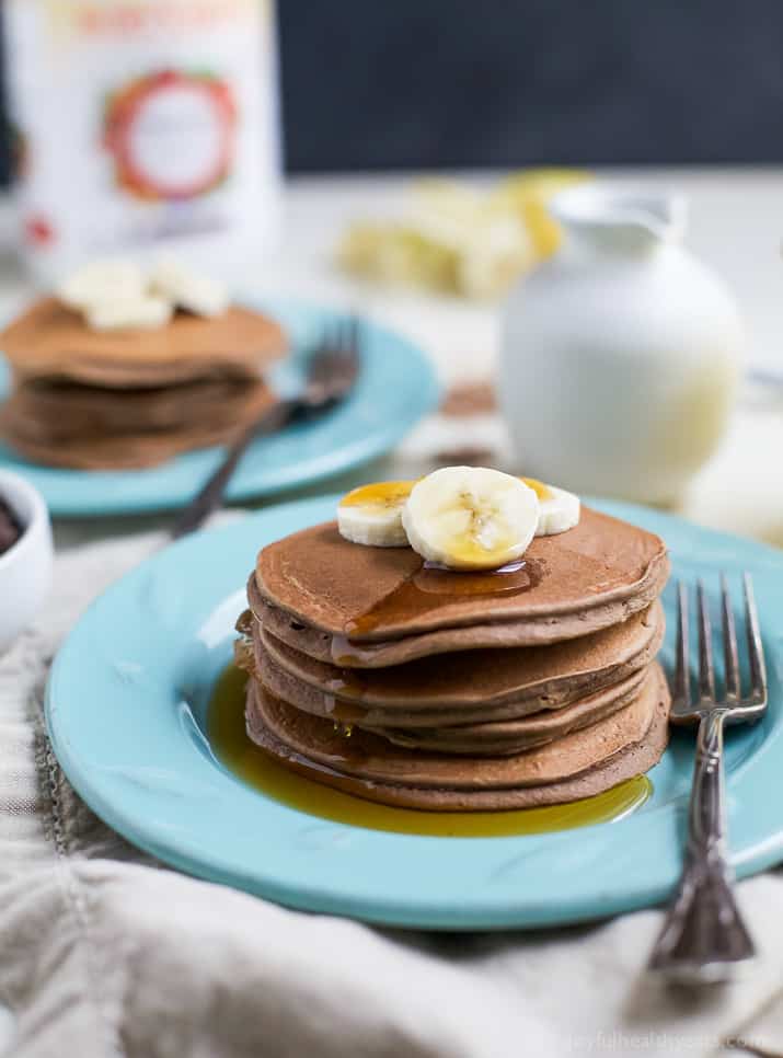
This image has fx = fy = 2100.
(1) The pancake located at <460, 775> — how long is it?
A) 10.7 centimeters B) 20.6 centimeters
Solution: A
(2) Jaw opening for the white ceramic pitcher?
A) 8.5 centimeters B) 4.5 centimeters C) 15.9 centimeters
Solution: A
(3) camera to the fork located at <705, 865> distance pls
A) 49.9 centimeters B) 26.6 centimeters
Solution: A
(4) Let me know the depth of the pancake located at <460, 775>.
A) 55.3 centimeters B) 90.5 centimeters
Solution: A
